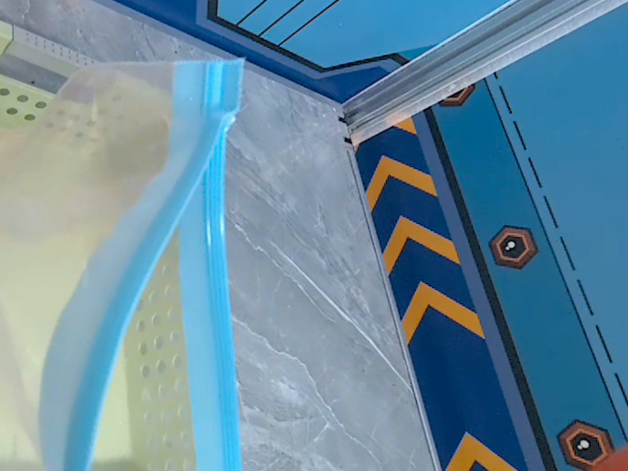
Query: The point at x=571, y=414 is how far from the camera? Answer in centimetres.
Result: Approx. 75.6 centimetres
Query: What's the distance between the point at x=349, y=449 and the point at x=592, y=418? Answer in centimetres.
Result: Approx. 26.3 centimetres
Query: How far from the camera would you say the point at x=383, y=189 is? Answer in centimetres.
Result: Approx. 90.3 centimetres
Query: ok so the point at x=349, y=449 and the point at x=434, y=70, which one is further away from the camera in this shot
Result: The point at x=434, y=70
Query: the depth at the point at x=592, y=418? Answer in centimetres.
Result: Approx. 74.7 centimetres
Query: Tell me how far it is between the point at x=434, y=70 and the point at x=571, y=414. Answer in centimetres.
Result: Approx. 38.6 centimetres
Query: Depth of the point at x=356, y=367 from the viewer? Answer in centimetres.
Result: Approx. 66.8 centimetres
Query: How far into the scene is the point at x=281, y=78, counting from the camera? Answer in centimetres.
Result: Approx. 76.5 centimetres
